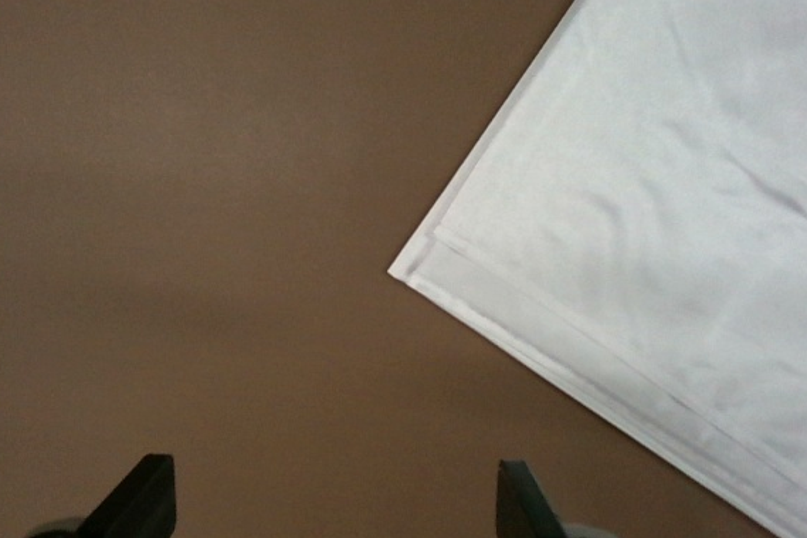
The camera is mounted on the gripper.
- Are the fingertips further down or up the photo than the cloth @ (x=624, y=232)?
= down
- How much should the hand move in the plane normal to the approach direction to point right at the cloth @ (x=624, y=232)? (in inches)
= right 7.2; up 2.9
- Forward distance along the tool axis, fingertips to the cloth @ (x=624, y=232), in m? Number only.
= 0.218
